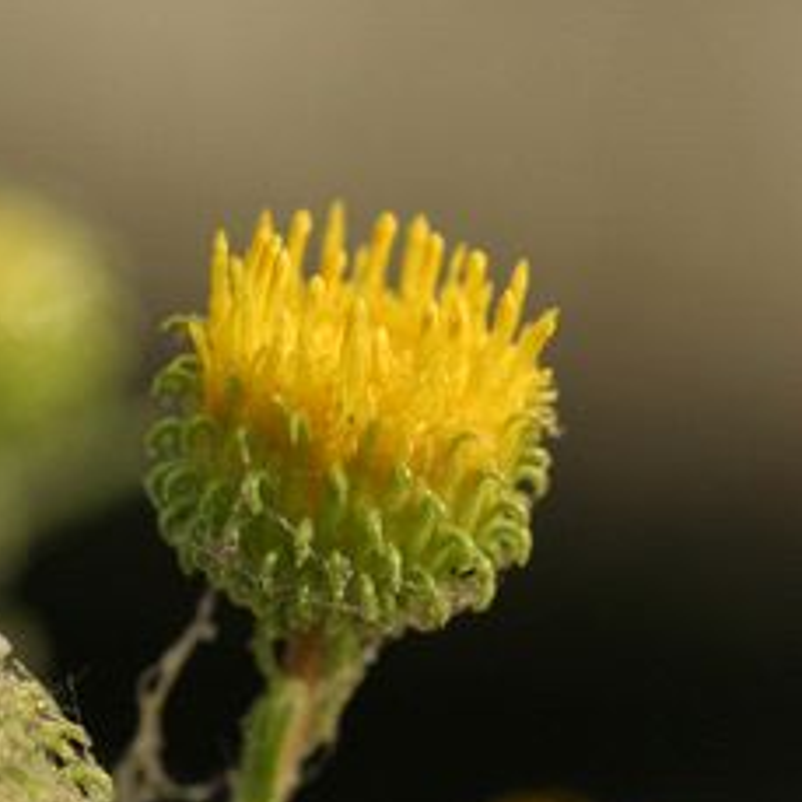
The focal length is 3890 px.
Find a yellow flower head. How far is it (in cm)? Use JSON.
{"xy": [355, 429], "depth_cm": 13.6}
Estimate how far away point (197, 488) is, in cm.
13.8
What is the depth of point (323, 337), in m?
0.14
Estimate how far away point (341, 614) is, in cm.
13.7
